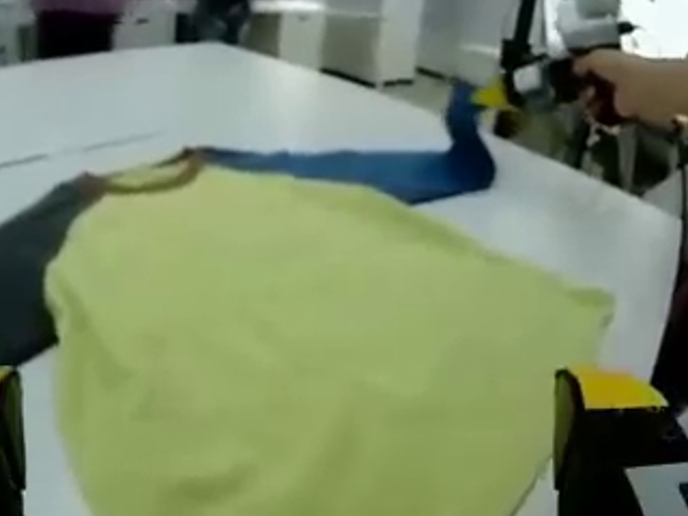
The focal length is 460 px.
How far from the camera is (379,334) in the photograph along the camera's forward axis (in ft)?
0.936

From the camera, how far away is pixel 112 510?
0.159m

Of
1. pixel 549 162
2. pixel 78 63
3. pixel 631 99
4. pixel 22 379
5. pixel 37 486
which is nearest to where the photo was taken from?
pixel 37 486

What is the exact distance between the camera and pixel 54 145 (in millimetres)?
446

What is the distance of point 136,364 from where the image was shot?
22.6 cm

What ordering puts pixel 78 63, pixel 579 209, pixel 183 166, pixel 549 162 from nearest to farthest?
1. pixel 183 166
2. pixel 579 209
3. pixel 549 162
4. pixel 78 63

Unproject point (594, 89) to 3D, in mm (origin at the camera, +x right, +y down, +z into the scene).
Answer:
(251, -151, 376)

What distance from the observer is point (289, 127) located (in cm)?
59.4

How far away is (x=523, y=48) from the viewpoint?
77.9cm

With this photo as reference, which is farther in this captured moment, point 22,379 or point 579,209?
point 579,209

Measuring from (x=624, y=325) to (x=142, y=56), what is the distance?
40.86 inches

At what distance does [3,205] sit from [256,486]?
1.100 feet

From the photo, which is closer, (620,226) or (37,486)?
(37,486)

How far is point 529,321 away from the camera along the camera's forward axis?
12.33 inches

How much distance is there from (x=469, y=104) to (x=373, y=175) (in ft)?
0.432

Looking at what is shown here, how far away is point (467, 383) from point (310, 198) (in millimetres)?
226

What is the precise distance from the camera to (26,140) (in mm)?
444

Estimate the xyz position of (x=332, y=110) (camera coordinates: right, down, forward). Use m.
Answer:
(-0.016, -0.229, 0.688)

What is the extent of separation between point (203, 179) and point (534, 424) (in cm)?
35.0

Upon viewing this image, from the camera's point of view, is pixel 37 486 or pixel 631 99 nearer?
pixel 37 486

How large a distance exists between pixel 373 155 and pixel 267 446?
402 mm

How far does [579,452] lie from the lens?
7.8cm

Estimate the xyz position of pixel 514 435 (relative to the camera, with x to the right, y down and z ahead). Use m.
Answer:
(0.096, 0.101, 0.229)
